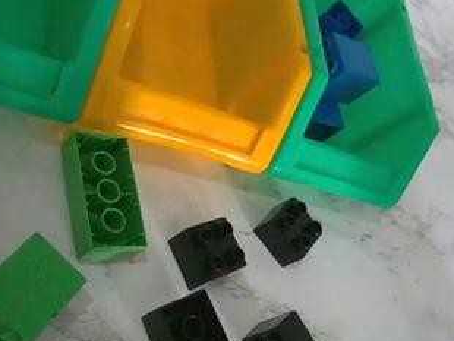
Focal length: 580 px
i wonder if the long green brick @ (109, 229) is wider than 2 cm yes
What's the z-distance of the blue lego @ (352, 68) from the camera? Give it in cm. Roughly 38 cm.
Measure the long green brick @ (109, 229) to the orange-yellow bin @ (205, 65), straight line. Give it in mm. Approximately 157 mm.
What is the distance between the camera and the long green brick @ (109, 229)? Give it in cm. Around 30 cm.
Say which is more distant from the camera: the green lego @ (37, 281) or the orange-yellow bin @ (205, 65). The orange-yellow bin, I'd say.
